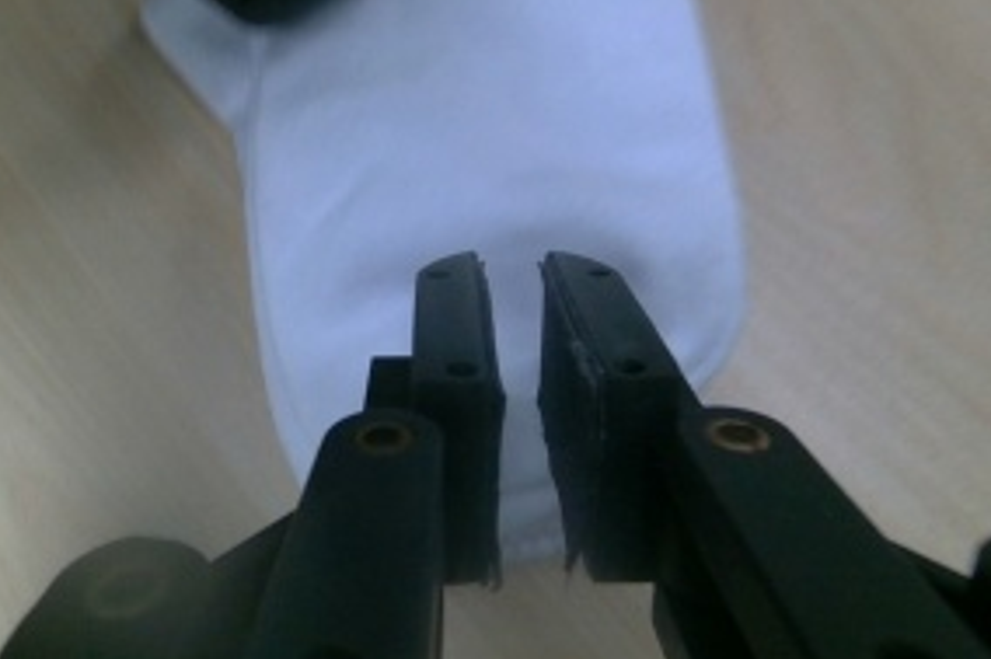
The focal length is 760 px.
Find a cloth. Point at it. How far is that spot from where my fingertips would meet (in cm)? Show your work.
Where the fingertips would meet: at (505, 315), depth ≈ 11.2 cm
Cloth: at (493, 116), depth ≈ 15.0 cm
Forward = object depth − fingertip depth = 15.0 − 11.2 = 3.8 cm
Right of the fingertips ≈ 0.1 cm
Down from the fingertips ≈ -3.7 cm
Straight-line distance = √(forward² + right² + down²) = √(3.8² + 0.1² + (-3.7)²) = 5.3 cm
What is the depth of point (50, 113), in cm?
16.7
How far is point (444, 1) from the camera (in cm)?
15.5
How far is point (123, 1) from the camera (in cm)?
16.9
